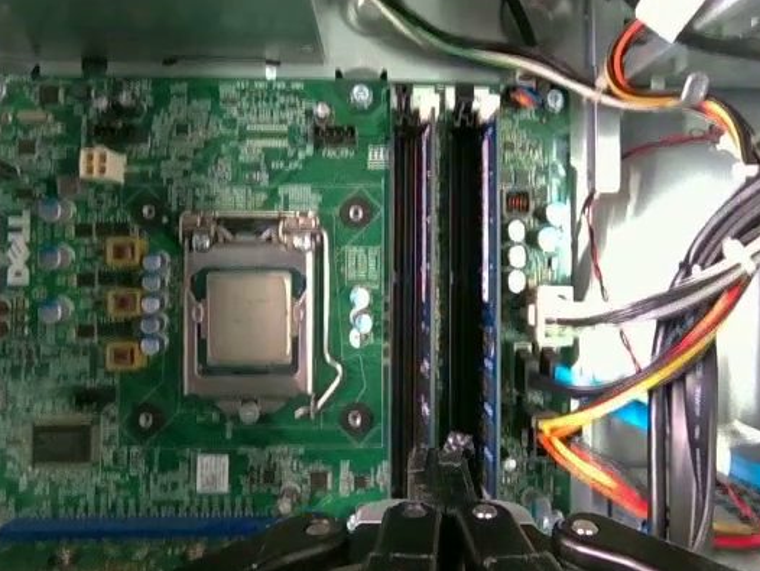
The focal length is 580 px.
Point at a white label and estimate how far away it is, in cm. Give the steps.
Location: (210, 464)
Opposite edges: (213, 454), (213, 493)
Apparent size = 493 - 454 = 39 px
Physical size ~ 1.4 cm
Depth = focal length * physical size / apparent size = 580 * 1.4 / 39 = 20.8 cm
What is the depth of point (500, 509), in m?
0.11
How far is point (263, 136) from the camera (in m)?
0.21
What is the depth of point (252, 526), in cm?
20.2
